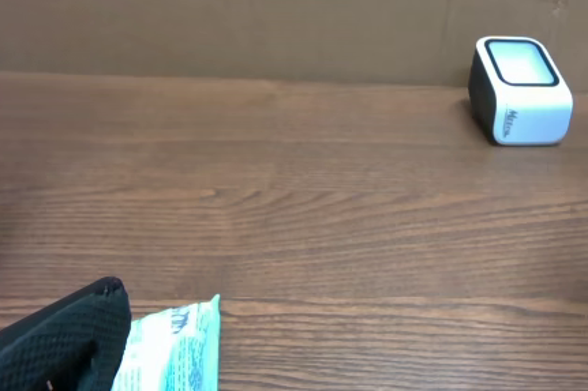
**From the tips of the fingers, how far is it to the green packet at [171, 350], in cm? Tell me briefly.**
The distance separating the green packet at [171, 350] from the fingertips is 17.9 centimeters.

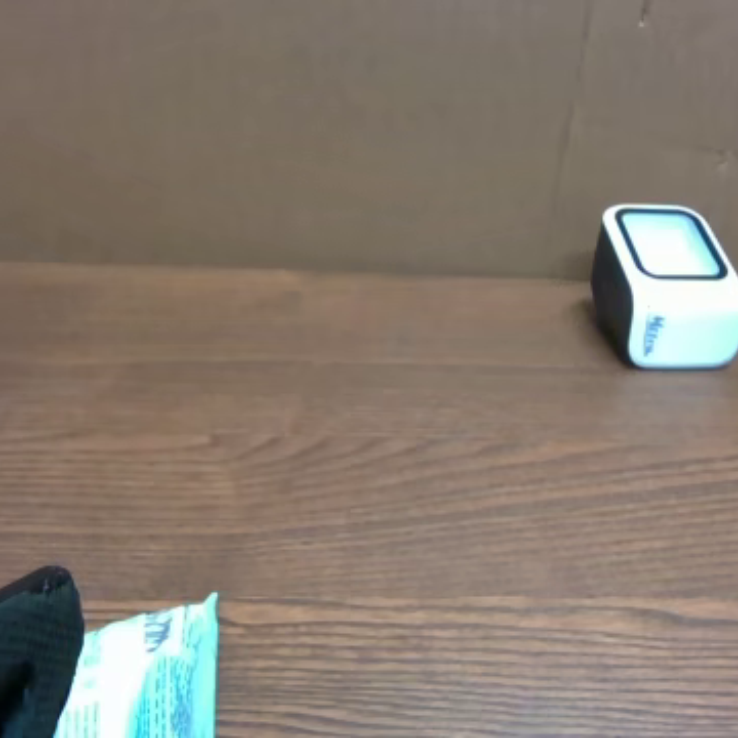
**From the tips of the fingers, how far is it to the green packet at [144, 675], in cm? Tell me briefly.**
The distance separating the green packet at [144, 675] from the fingertips is 17.9 centimeters.

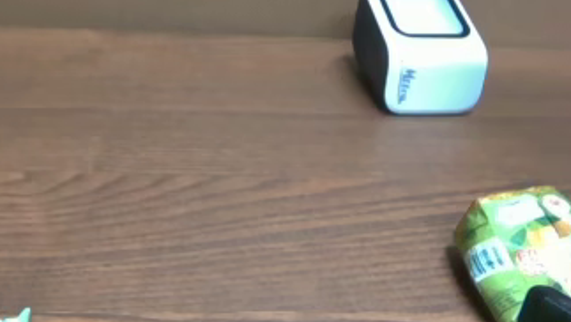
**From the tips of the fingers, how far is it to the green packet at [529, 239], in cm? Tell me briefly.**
The distance separating the green packet at [529, 239] from the fingertips is 27.6 centimeters.

